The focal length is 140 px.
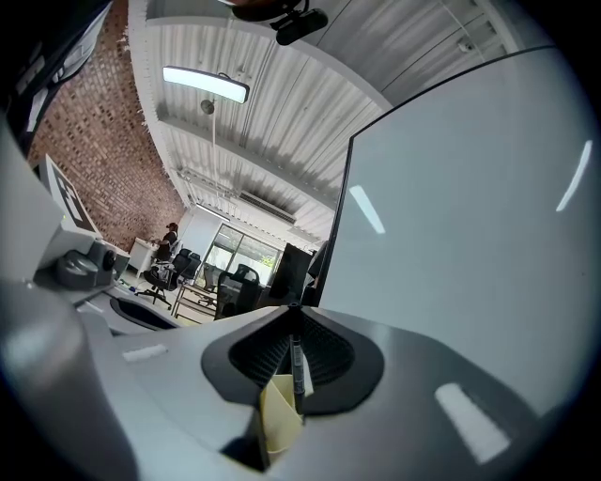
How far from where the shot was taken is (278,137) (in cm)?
169.0

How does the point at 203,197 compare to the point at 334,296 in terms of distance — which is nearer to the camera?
the point at 334,296

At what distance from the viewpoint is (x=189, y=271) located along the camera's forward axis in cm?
341.1

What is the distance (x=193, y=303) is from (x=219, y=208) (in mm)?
3413

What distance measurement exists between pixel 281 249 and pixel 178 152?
12.311 ft

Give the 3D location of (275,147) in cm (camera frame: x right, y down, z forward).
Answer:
(-35.2, -134.3, 184.4)

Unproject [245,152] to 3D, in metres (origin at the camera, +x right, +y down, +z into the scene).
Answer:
(-0.858, -1.370, 1.967)

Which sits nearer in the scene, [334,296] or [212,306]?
[334,296]

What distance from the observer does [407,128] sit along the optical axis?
240mm

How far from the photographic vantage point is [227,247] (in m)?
4.33

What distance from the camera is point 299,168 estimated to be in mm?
2111

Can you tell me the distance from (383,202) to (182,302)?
2.33 m

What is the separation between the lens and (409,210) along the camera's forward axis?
0.596ft

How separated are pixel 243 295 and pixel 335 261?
1245mm

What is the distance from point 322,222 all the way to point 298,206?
71.4cm

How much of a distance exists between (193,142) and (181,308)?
10.006ft

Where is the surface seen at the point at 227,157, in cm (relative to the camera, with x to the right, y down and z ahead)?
(-135.0, -153.3, 227.9)

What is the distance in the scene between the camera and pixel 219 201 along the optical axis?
12.514 ft

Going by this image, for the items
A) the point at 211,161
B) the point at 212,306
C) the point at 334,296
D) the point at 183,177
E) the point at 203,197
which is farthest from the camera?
the point at 203,197

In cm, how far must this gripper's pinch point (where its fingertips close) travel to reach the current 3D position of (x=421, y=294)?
14.7

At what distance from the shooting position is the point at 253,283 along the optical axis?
4.402 ft

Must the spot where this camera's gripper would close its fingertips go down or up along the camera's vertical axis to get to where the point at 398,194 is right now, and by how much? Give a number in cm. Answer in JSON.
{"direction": "up", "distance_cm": 12.9}

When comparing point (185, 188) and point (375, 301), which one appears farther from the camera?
point (185, 188)

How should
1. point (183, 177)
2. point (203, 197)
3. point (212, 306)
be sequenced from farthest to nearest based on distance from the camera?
point (203, 197) → point (212, 306) → point (183, 177)

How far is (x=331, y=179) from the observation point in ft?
7.00

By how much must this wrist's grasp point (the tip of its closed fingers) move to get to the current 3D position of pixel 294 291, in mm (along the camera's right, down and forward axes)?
(-56, 574, 1516)

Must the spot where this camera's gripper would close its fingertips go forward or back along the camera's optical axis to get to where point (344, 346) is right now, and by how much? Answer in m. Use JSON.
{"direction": "back", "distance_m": 0.041}
